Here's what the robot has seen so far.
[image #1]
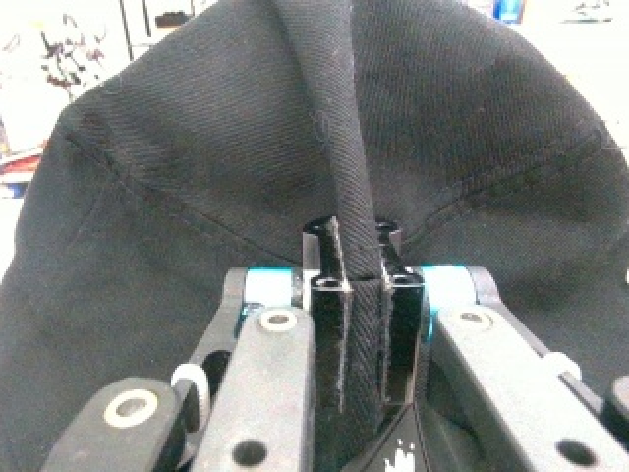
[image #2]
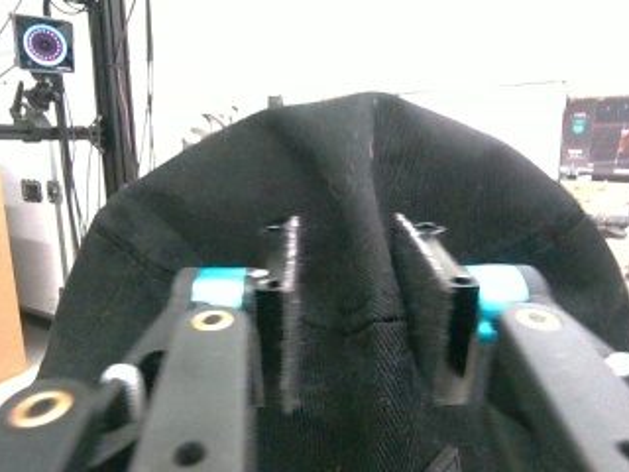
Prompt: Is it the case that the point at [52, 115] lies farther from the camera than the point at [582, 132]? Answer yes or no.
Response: no

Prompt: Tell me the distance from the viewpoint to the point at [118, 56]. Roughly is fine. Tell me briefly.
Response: The depth is 118 centimeters.

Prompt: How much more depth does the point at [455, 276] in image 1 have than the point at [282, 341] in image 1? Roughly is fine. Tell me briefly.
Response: By about 2 centimeters.

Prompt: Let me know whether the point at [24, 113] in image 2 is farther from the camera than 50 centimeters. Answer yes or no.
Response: yes

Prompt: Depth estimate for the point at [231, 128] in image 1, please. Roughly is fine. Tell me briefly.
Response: Estimated at 13 centimeters.

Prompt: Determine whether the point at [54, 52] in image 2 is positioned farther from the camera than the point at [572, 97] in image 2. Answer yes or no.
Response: no

